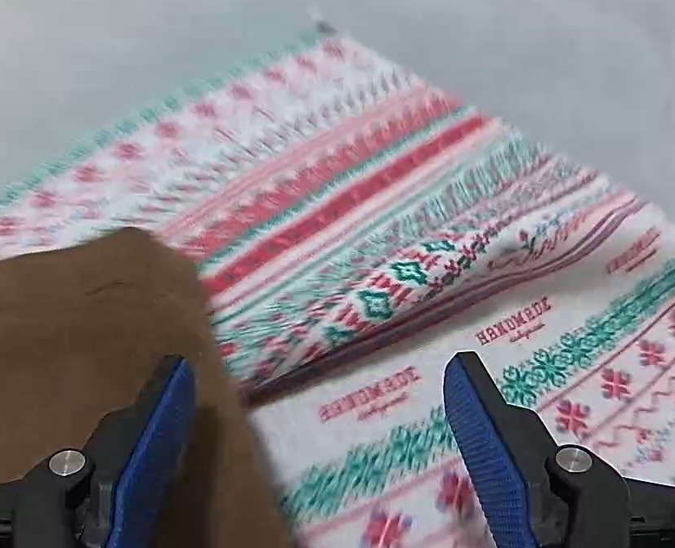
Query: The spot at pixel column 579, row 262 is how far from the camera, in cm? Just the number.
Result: 19.7
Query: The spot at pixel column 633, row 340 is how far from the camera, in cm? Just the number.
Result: 17.7
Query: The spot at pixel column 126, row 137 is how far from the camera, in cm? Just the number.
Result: 27.3
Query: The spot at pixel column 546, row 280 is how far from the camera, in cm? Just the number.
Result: 19.6
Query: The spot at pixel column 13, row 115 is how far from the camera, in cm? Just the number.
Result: 30.8
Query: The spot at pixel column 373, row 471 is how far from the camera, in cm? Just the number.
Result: 15.0
